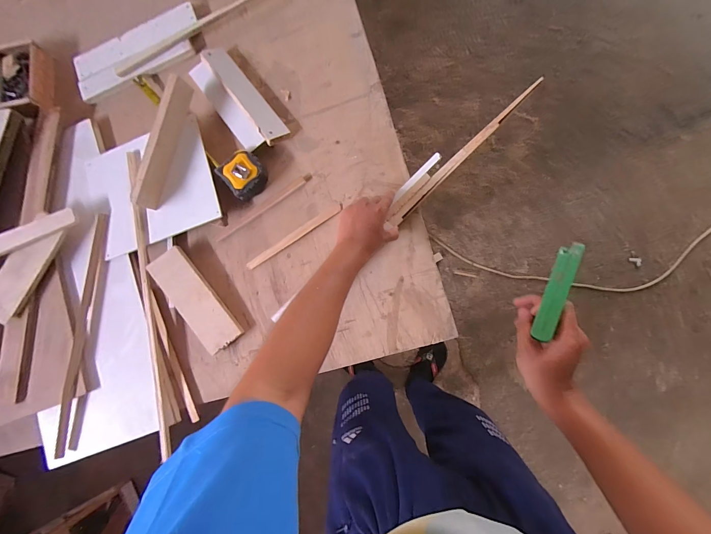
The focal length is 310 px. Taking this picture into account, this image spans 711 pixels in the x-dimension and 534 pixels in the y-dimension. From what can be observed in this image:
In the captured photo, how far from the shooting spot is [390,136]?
593mm

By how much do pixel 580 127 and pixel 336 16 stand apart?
3.577 feet

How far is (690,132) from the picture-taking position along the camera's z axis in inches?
45.38

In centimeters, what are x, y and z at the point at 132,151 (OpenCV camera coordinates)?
(-45.6, -23.6, 63.4)

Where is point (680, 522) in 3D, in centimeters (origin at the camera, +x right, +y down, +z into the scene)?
(30.5, 23.9, 29.0)

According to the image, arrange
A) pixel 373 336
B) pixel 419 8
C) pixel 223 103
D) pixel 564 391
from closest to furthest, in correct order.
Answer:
pixel 564 391
pixel 373 336
pixel 223 103
pixel 419 8

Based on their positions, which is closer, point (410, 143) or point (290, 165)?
point (290, 165)

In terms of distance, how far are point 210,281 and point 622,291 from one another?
1.42 meters

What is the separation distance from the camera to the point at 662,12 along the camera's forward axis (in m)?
1.18

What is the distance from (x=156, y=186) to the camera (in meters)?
0.59

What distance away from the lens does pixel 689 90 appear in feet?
3.89

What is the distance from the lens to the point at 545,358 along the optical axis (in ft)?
1.20

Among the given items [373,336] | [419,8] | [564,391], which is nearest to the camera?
[564,391]

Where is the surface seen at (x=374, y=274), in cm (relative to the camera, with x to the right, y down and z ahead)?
(3.5, 1.4, 57.4)

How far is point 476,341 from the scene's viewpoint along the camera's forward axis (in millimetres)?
1247

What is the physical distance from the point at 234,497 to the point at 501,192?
1.33m

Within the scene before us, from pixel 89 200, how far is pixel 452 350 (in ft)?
3.98

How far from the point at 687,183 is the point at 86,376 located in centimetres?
192.8

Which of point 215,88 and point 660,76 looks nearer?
point 215,88

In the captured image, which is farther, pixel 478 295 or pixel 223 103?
pixel 478 295

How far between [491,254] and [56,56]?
1400mm

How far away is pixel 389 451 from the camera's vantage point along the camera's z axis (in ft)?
1.76

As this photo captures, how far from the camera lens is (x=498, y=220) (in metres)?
1.26
